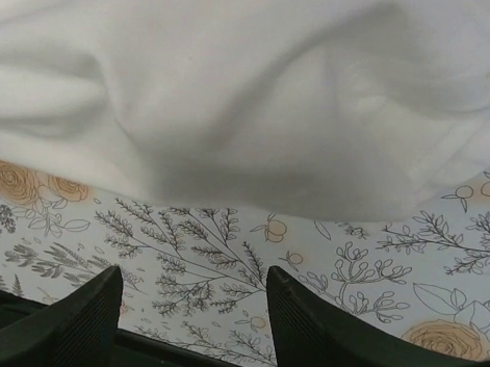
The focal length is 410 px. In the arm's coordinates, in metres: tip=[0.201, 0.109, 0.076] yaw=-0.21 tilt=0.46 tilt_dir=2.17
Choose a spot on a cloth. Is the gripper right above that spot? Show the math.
Cloth: at (353, 99)
Spot straight below the gripper: (235, 201)
Offset right in the image ≈ 0.043 m
Offset up in the image ≈ 0.052 m
Image right, in the arm's axes = (cos(yaw), sin(yaw)) = (cos(-0.21), sin(-0.21)) = (0.978, -0.208)
Image up, in the arm's axes = (-sin(yaw), cos(yaw)) = (0.208, 0.978)
Move = offset right * image right + offset up * image up = 0.043 * (0.978, -0.208) + 0.052 * (0.208, 0.978) = (0.053, 0.042) m
Target = tip + move = (0.201, 0.109) + (0.053, 0.042) = (0.254, 0.151) m
Distance to move = sqrt(0.053^2 + 0.042^2) = 0.068 m
Lined up (within 0.02 m)? 0.068 >= 0.02, so no
